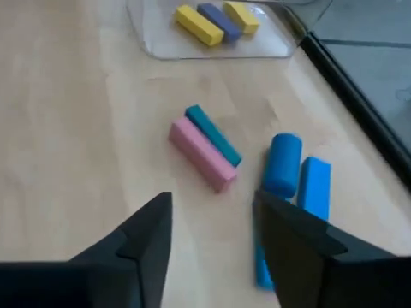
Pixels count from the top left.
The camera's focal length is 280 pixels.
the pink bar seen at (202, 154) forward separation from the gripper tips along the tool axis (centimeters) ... 13.3
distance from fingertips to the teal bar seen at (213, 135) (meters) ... 0.151
